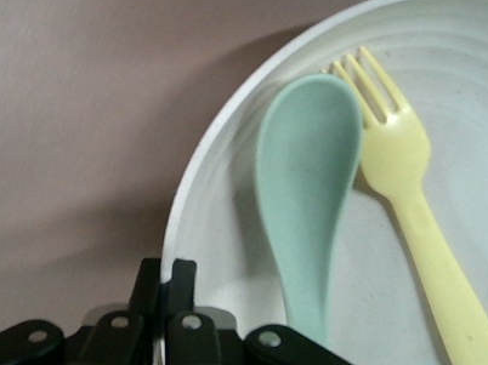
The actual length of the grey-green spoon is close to 0.081m.
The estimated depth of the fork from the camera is 0.177m.
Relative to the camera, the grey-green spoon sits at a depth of 0.170m.
